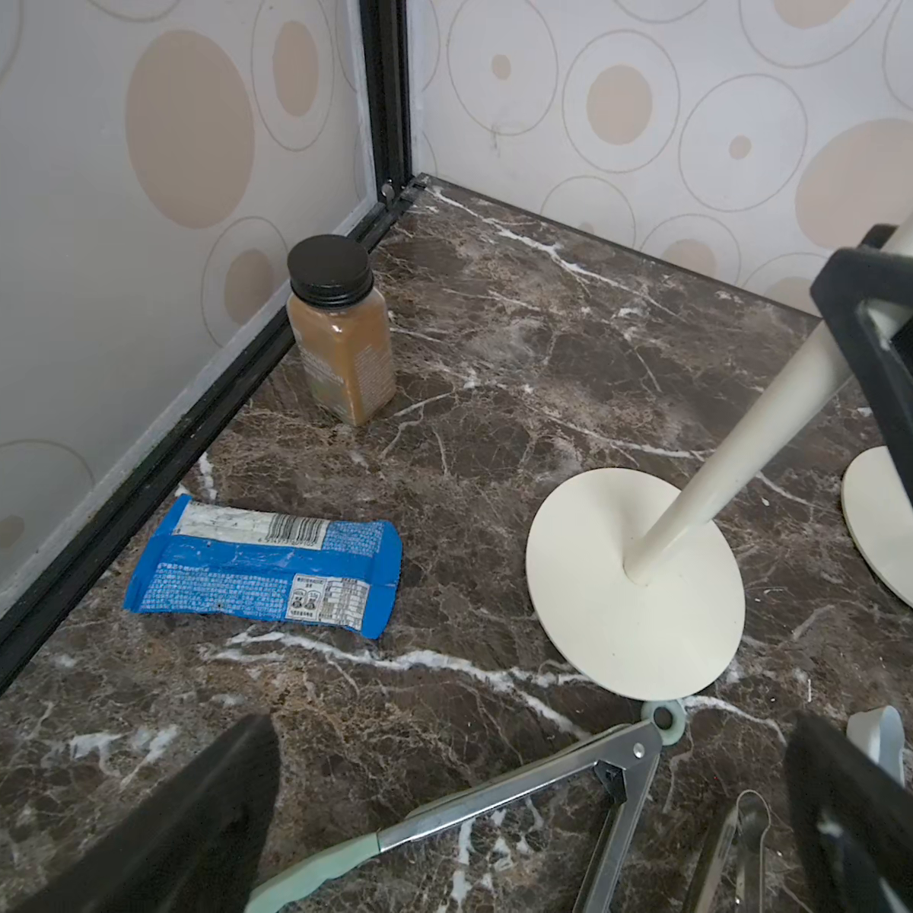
> Is the claim 'the blue snack wrapper is not on the left side of the photo' correct?
(A) no
(B) yes
(A)
> If the blue snack wrapper must leave the photo by the nearest side, which way does it travel, right or left?
(A) left
(B) right
(A)
